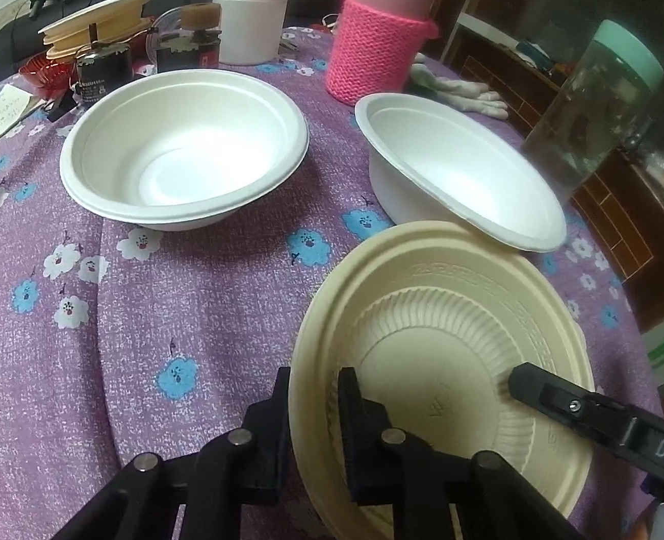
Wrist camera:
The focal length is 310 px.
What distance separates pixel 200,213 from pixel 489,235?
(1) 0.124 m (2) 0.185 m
1
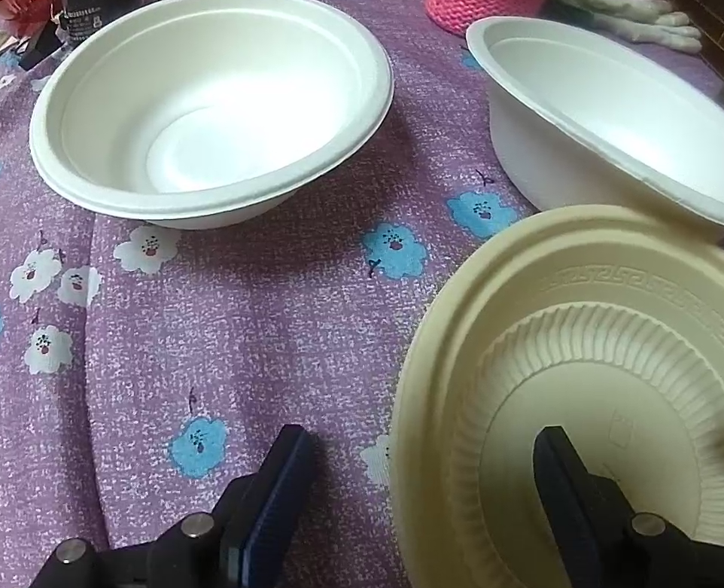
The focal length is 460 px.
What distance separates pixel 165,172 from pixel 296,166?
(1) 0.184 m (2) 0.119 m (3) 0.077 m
3
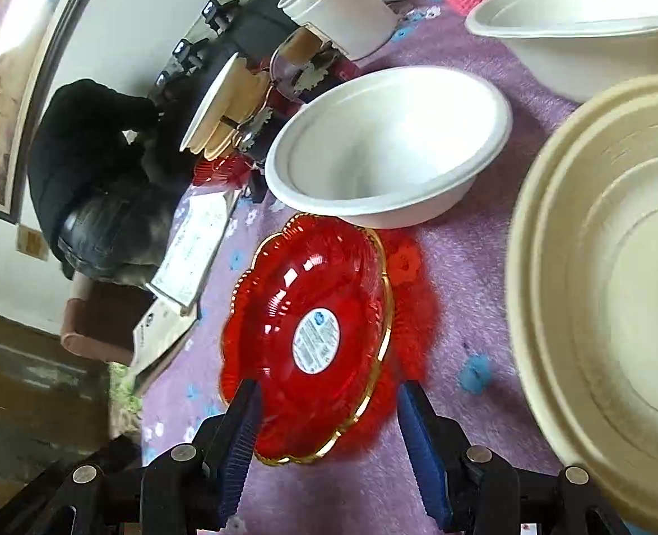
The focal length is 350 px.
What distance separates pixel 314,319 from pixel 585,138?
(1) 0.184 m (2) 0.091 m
1
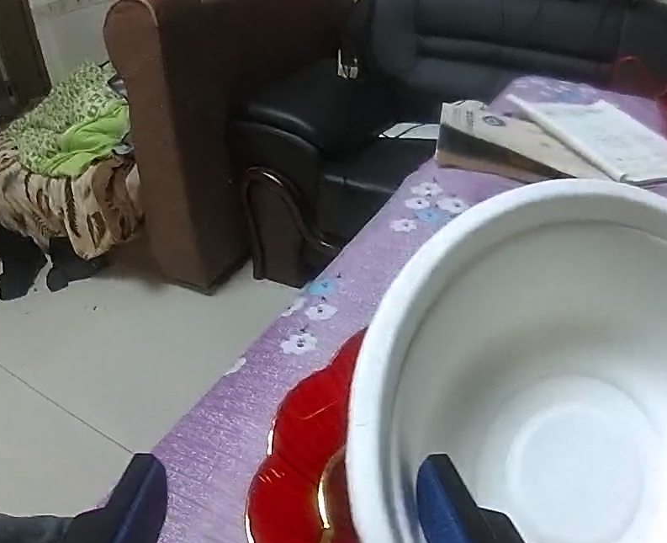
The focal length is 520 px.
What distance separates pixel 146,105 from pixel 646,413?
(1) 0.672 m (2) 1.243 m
2
